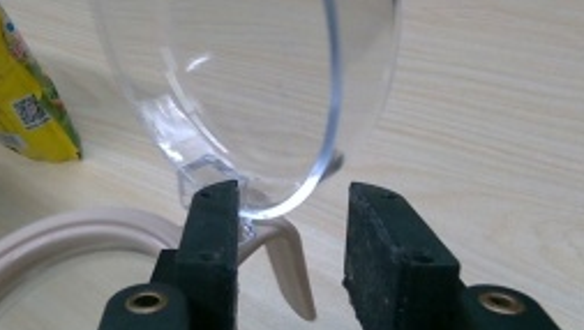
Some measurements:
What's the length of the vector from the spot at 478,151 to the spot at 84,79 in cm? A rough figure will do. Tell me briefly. The real-world distance between the spot at 478,151 and the spot at 84,79 is approximately 28cm.
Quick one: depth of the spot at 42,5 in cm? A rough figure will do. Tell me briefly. In this image, the depth of the spot at 42,5 is roughly 47cm.
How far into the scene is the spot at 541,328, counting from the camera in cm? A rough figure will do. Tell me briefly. Relative to the camera, the spot at 541,328 sits at a depth of 7cm.
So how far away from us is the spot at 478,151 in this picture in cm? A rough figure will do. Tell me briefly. Along the camera's viewing axis, the spot at 478,151 is 27cm out.
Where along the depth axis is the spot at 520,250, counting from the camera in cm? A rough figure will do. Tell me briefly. The spot at 520,250 sits 23cm from the camera.
